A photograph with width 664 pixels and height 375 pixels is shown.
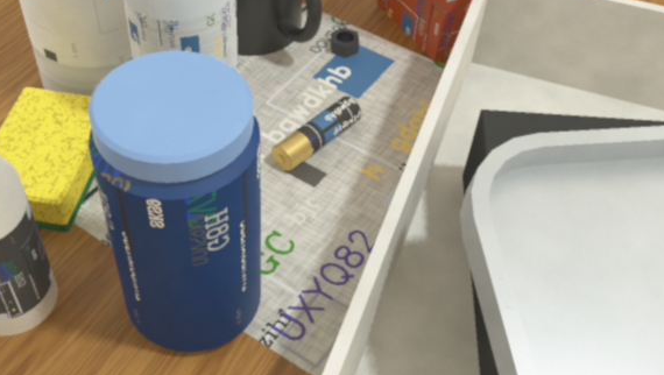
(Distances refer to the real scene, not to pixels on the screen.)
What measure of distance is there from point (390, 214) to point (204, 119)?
11.1cm

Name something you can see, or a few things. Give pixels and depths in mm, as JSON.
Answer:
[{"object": "battery", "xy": [316, 133], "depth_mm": 504}, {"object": "sponge", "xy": [49, 153], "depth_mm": 464}, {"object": "nut", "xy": [345, 42], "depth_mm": 591}]

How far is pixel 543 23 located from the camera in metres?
0.541

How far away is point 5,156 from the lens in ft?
1.508

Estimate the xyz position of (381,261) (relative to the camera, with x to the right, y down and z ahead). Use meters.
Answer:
(0.022, 0.034, 0.369)

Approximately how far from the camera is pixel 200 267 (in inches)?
14.02

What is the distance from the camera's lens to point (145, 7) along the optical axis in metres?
0.410

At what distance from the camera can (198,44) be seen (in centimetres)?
42.7

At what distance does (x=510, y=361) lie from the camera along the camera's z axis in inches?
12.83

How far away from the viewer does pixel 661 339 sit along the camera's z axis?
354 mm

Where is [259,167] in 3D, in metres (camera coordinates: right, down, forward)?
(-0.032, -0.009, 0.352)

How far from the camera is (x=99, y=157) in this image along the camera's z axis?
12.89 inches
